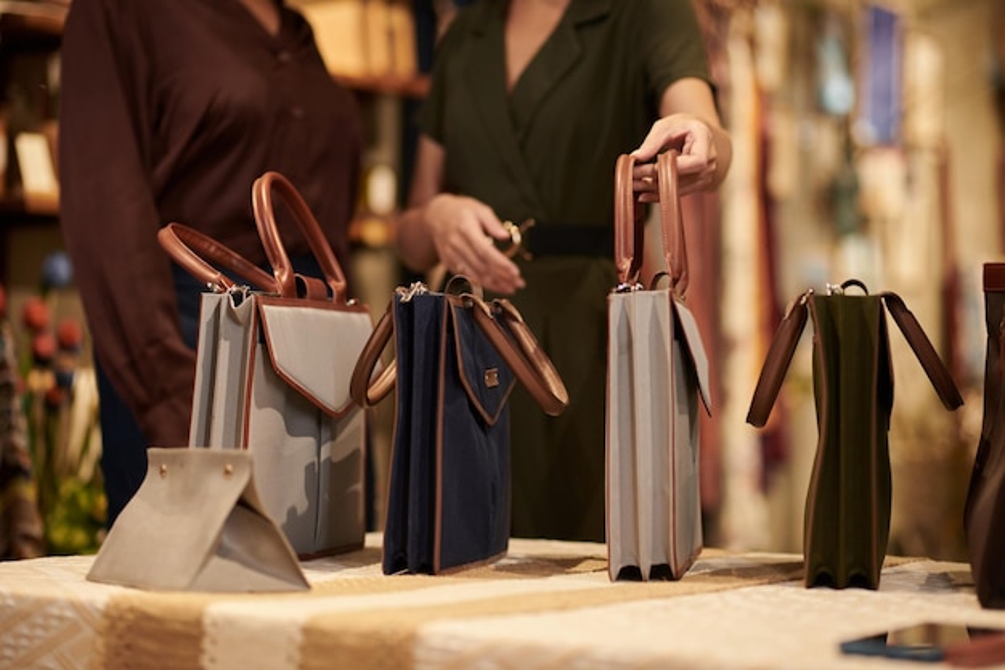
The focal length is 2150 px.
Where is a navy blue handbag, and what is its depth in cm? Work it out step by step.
Location: (450, 421)
Edges: (437, 572), (459, 277)
Span in pixels = √((459 - 437)² + (572 - 277)²) = 296 px
True span ≈ 29.1 cm
Depth = focal length · true span / span in pixels = 2150 · 29.1 / 296 = 211.4 cm
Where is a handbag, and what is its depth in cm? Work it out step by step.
Location: (652, 397)
Edges: (655, 577), (659, 159)
Span in pixels = √((659 - 655)² + (577 - 159)²) = 418 px
True span ≈ 39.6 cm
Depth = focal length · true span / span in pixels = 2150 · 39.6 / 418 = 203.7 cm
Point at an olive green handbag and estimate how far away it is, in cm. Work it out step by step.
Location: (850, 424)
Edges: (843, 585), (853, 280)
Span in pixels = √((853 - 843)² + (585 - 280)²) = 305 px
True span ≈ 28.2 cm
Depth = focal length · true span / span in pixels = 2150 · 28.2 / 305 = 198.8 cm
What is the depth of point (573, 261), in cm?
268.9
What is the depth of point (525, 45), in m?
2.74
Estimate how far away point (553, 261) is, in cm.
269.3
